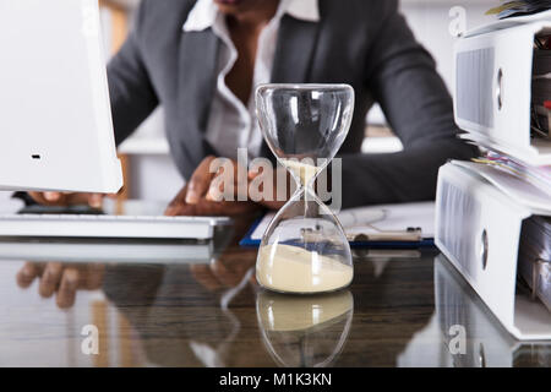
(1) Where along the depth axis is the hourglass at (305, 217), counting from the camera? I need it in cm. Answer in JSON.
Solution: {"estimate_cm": 71.5}
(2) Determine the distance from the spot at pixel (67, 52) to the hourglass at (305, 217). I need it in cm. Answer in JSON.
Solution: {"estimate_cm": 22.8}
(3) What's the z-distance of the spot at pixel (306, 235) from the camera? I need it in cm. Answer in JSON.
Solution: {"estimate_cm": 69.8}
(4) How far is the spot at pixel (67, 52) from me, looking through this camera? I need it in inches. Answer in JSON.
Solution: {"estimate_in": 29.7}
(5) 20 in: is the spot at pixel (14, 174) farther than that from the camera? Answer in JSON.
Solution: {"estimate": true}
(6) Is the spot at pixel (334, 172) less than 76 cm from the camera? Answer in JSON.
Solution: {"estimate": false}
